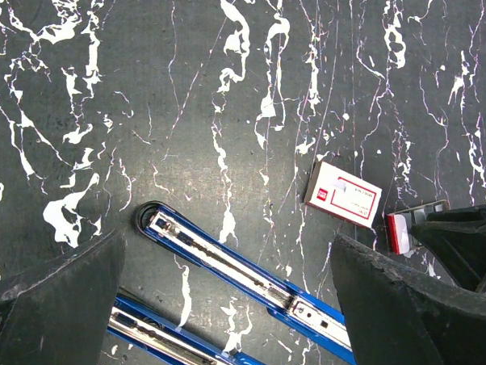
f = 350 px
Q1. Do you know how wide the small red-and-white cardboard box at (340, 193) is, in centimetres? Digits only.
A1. 4.0

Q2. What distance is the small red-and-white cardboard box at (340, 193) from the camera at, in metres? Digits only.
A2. 0.312

